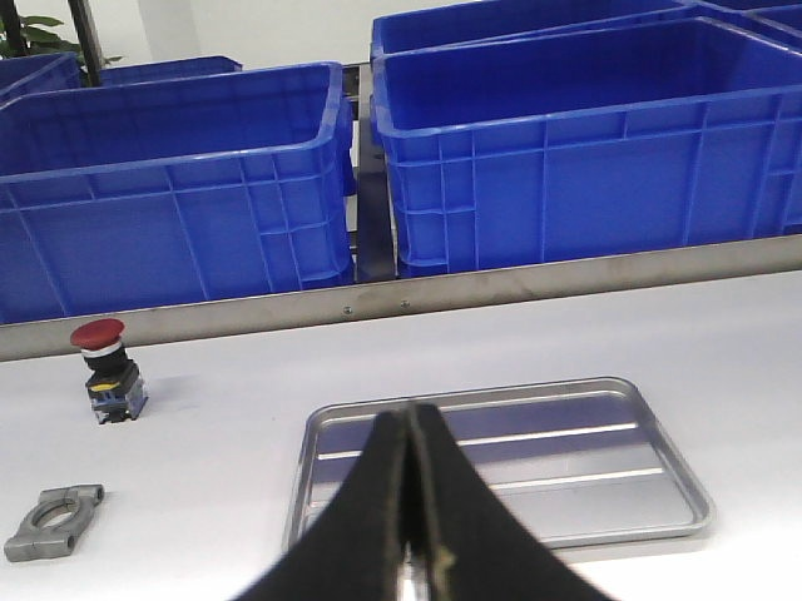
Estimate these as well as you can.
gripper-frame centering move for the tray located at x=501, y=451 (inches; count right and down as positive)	2.5, 6.8
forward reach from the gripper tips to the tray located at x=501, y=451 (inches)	9.7
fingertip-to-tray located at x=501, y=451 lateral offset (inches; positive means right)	2.5
